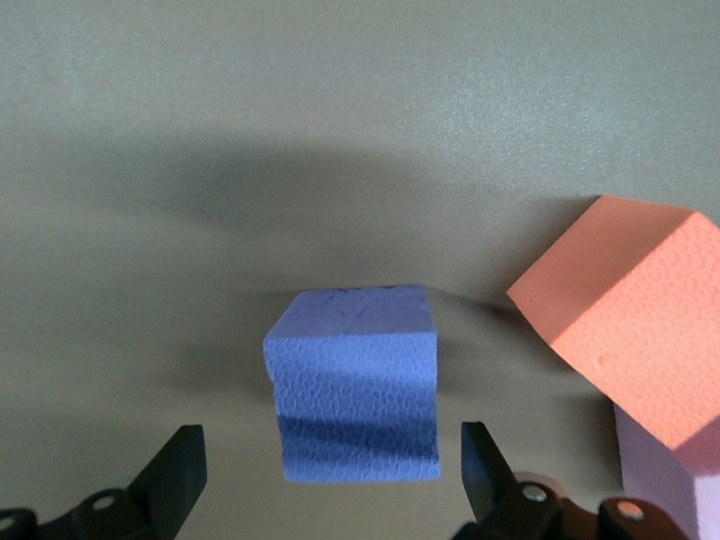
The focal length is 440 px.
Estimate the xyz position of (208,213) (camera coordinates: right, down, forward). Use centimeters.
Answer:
(-7.0, -2.7, 19.9)

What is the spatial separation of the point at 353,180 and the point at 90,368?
0.17m

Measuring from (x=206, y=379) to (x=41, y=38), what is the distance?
6.66 inches

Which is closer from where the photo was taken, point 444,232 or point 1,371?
point 444,232

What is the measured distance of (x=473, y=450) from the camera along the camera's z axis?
13.2 cm

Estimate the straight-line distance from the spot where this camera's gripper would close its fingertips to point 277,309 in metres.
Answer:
0.07

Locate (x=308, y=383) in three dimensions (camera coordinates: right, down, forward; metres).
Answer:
(-0.018, 0.037, 0.144)

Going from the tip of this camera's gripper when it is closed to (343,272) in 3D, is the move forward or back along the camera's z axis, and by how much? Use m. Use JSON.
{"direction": "forward", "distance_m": 0.037}

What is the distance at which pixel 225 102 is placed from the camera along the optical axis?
18.6cm

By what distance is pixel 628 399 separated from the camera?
0.14m

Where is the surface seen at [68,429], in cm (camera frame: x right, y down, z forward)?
(-16.1, 8.6, 23.5)

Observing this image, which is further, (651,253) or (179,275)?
(179,275)

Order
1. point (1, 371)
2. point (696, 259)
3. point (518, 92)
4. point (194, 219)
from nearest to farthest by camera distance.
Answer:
point (696, 259) < point (518, 92) < point (194, 219) < point (1, 371)

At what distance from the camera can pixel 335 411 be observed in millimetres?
145

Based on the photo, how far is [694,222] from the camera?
12.4 cm

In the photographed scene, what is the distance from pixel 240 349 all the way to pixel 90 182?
10.4cm

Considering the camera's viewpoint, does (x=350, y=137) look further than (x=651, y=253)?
Yes

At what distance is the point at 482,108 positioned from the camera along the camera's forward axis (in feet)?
0.59

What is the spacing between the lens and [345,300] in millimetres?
182

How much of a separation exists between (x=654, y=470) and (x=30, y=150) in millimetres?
306

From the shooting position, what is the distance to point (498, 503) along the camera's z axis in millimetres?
102

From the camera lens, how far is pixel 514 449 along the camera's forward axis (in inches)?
8.55

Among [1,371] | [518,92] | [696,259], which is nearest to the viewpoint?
[696,259]

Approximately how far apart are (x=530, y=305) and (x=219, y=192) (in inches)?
5.56

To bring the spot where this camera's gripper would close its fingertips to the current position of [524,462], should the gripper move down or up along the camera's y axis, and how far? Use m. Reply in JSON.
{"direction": "down", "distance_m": 0.037}

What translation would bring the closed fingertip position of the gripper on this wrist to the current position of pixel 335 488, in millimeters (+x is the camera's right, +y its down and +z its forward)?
(-4, 56, 68)

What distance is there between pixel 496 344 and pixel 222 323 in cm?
13.2
